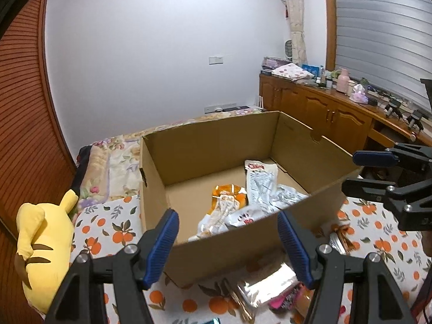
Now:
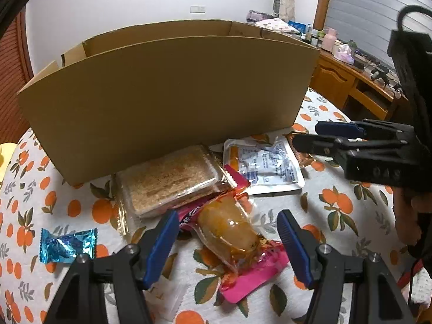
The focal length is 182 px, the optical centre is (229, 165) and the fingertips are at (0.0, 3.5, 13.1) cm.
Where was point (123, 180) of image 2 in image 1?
[233, 282]
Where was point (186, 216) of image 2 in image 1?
[285, 300]
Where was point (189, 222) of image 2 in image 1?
[290, 304]
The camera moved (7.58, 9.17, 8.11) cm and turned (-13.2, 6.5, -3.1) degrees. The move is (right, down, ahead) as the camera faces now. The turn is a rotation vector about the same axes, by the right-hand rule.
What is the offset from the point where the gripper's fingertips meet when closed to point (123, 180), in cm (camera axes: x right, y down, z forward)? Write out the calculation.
Same point in image 1: (233, 282)
Lens distortion: too large to triangulate
Depth ≈ 14.2 cm
Right of the camera ≈ -9.4 cm
Down from the camera ≈ 1.3 cm
From the fingertips = (right, down, depth) - fingertips = (-9.4, 1.3, 14.2) - (0.0, 3.5, 13.1) = (-9.4, -2.2, 1.1) cm
Between the fingers? no
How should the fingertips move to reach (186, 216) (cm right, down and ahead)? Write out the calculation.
Same point in image 1: (285, 300)
Lens distortion: too large to triangulate
Depth ≈ 13.7 cm
Right of the camera ≈ -3.4 cm
Down from the camera ≈ 4.0 cm
From the fingertips = (right, down, depth) - fingertips = (-3.4, 4.0, 13.7) - (0.0, 3.5, 13.1) = (-3.4, 0.5, 0.6) cm
Between the fingers? maybe
